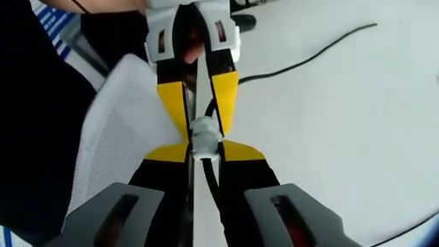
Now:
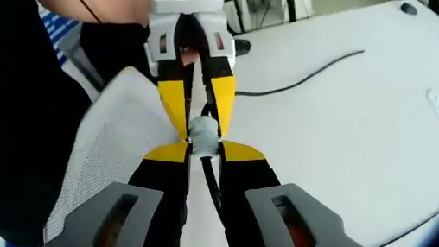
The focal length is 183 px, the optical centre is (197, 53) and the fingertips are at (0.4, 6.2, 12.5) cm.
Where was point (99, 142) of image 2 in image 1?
[106, 133]
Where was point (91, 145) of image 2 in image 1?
[98, 138]
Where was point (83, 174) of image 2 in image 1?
[92, 168]
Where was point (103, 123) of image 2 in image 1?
[108, 114]
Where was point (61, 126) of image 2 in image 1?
[68, 120]
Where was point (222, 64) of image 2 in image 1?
[224, 58]
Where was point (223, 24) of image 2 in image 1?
[225, 11]
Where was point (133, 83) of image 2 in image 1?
[135, 70]
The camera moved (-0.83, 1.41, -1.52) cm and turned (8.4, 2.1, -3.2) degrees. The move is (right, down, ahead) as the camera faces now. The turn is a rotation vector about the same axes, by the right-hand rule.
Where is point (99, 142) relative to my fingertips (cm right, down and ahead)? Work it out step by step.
In image 1: (106, 133)
Lens distortion: too large to triangulate
Depth ≈ 23.6 cm
Right of the camera ≈ -15.6 cm
Down from the camera ≈ 14.2 cm
Offset = (right, down, depth) − fingertips = (-15.6, 14.2, 23.6) − (0.4, 6.2, 12.5) = (-16.0, 8.0, 11.1) cm
Between the fingers? no
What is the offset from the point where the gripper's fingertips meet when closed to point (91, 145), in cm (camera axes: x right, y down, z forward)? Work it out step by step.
In image 1: (98, 138)
Lens distortion: too large to triangulate
Depth ≈ 22.2 cm
Right of the camera ≈ -16.5 cm
Down from the camera ≈ 14.2 cm
Offset = (right, down, depth) − fingertips = (-16.5, 14.2, 22.2) − (0.4, 6.2, 12.5) = (-16.9, 8.0, 9.7) cm
Between the fingers? no
